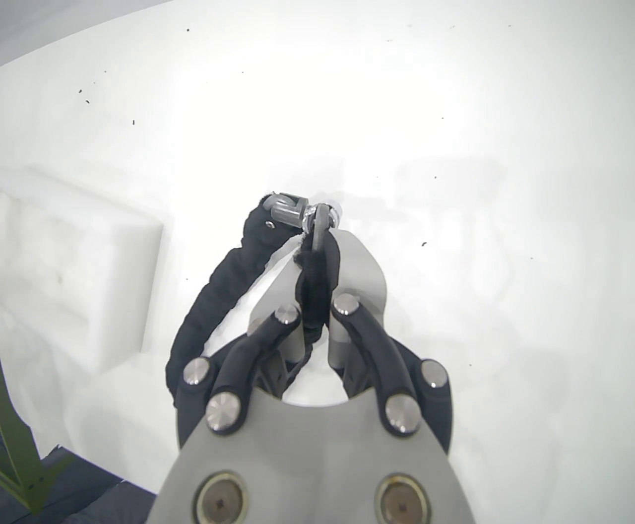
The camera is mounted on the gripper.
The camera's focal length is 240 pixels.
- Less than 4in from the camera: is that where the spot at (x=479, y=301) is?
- nope
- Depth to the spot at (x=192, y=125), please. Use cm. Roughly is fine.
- ~22cm
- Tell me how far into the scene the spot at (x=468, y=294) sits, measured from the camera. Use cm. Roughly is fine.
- ~19cm
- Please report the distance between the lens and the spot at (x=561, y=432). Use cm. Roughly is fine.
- ~18cm
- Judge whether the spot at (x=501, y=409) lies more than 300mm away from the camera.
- nope
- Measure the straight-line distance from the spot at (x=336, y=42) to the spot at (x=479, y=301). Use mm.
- ~238mm
